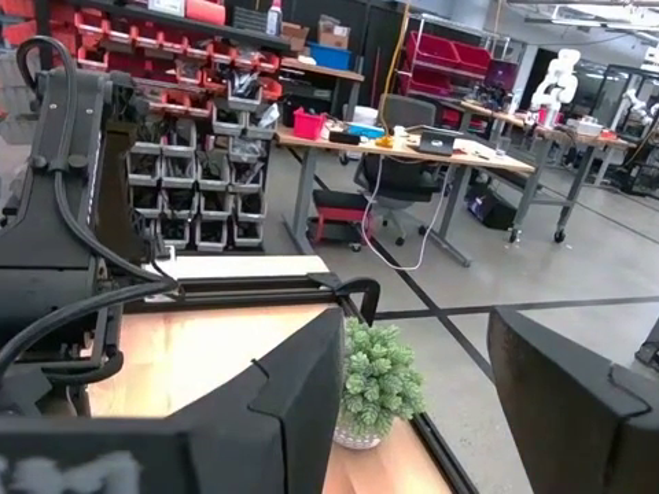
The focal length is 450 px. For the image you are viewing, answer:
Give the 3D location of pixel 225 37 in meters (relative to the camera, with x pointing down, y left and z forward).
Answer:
(-0.940, 0.458, 2.044)

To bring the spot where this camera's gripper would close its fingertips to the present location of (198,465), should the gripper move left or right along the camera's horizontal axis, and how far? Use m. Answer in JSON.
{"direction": "left", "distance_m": 0.032}

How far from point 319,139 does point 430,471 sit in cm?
202.3

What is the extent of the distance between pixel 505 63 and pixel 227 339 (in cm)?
485.6

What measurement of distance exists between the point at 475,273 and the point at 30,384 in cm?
299.3

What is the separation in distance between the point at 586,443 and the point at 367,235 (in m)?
2.925

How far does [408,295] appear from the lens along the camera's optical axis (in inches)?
101.26

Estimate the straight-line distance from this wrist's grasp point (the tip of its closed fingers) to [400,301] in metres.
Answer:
2.450

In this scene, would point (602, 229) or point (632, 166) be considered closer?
point (602, 229)

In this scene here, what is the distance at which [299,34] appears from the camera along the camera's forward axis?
4494 millimetres

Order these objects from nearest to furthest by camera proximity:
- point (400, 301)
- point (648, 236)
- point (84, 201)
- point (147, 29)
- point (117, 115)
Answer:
point (84, 201)
point (117, 115)
point (147, 29)
point (400, 301)
point (648, 236)

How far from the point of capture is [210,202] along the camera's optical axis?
2.333 meters

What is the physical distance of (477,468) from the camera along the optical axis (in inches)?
60.53

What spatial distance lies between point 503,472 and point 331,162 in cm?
362.7

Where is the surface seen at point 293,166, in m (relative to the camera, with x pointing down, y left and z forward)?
(-0.775, 0.337, 4.355)

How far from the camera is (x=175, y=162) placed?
87.63 inches

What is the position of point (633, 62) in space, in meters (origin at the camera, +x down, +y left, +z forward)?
(-2.278, -3.741, 5.100)

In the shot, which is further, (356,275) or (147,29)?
(356,275)

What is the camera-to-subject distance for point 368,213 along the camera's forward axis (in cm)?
294.5

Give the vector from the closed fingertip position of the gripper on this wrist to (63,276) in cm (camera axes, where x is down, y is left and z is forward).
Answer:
(-0.1, 18.2, 17.9)

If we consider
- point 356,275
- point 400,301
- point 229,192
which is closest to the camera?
point 229,192

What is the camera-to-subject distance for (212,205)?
233.9 centimetres

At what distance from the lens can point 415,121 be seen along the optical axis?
116.25 inches

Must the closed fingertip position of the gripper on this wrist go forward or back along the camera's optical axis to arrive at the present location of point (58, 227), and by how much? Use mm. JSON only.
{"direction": "forward", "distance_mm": 199}

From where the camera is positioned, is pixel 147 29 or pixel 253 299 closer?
pixel 253 299

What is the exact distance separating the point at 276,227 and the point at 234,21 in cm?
128.0

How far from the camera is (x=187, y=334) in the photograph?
698mm
